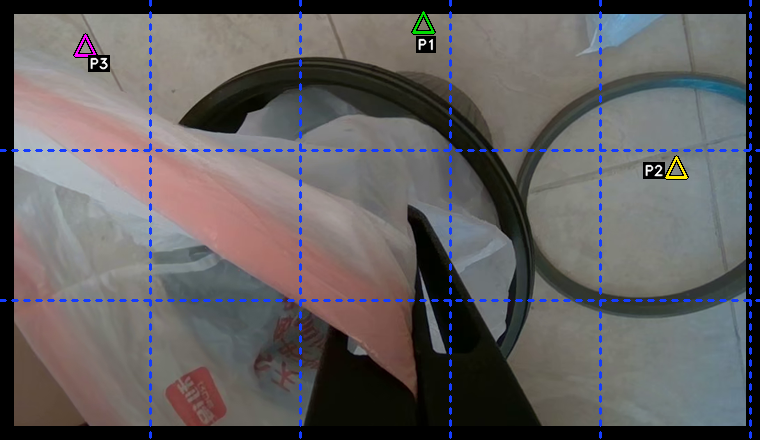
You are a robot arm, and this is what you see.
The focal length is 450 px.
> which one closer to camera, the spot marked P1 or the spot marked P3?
The spot marked P1
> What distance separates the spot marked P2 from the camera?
About 0.457 metres
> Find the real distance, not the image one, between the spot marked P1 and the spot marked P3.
About 0.444 metres
